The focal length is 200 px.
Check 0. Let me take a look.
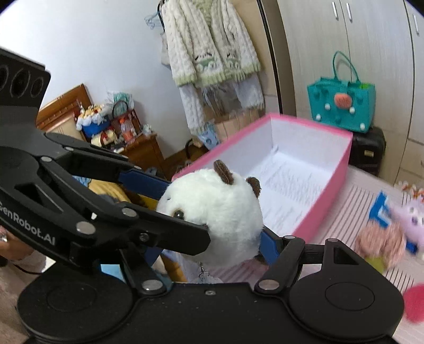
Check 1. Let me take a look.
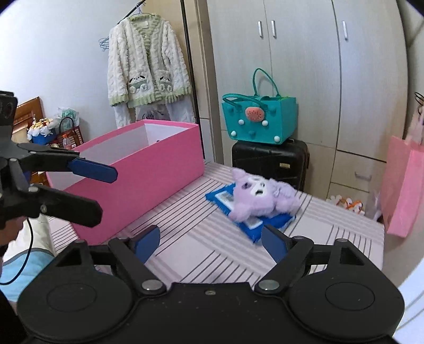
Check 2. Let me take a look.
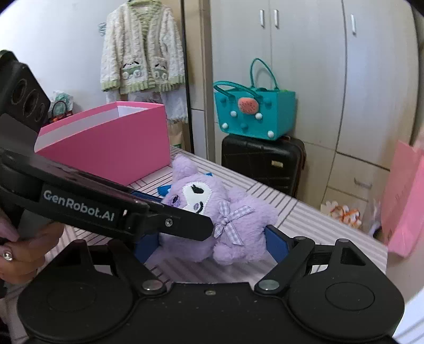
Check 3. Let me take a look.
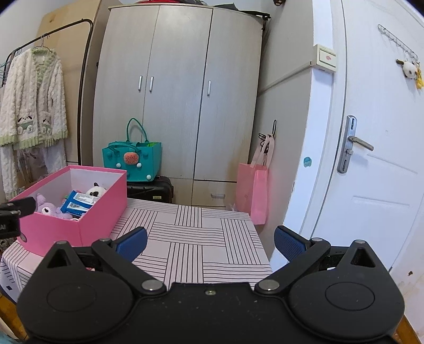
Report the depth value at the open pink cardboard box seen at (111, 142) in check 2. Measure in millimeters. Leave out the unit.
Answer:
253
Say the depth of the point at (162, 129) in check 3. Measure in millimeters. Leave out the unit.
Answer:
1164
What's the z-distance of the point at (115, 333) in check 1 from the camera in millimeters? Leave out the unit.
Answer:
34
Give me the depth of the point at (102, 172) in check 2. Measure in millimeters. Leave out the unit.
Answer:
258
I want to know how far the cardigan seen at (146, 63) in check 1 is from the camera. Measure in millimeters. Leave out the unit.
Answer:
1024
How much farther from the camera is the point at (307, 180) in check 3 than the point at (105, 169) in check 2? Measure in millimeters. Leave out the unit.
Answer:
394
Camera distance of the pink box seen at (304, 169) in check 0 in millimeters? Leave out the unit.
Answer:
411
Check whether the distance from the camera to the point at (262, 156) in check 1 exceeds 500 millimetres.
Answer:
Yes.
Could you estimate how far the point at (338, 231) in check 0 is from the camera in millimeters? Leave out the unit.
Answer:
279
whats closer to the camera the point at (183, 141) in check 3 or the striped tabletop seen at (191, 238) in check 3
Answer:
striped tabletop seen at (191, 238) in check 3
